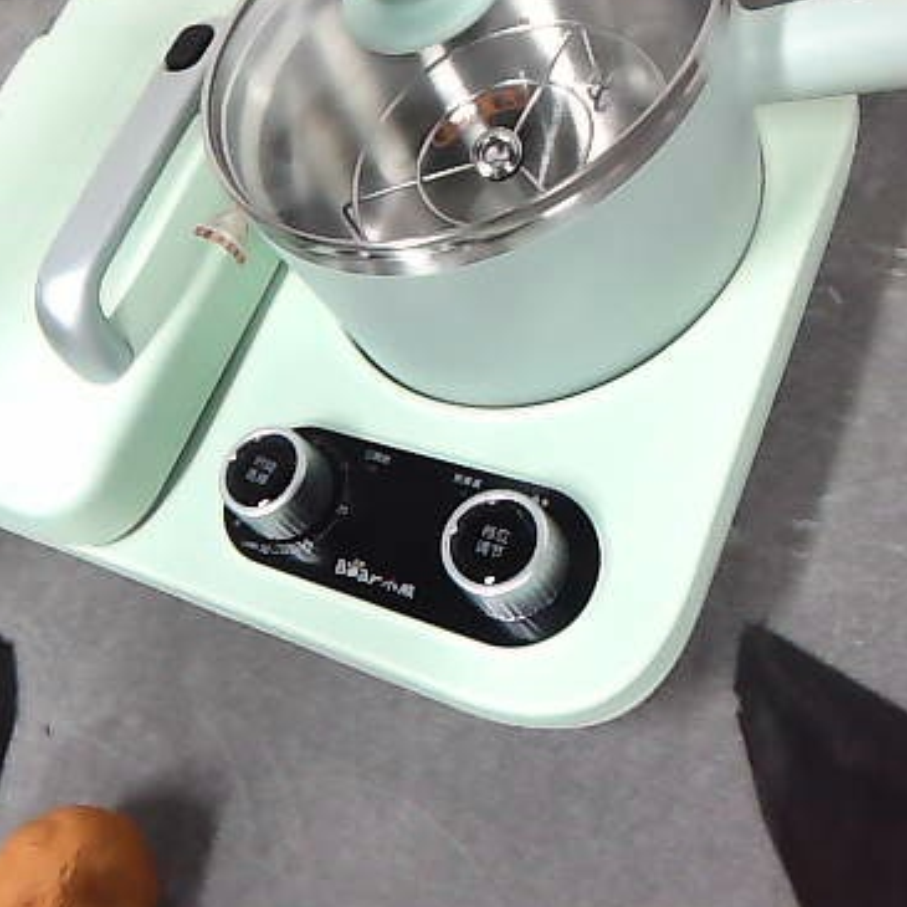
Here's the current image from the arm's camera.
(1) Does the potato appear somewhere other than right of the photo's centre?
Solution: Yes
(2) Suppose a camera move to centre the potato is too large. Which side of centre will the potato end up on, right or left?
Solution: Right
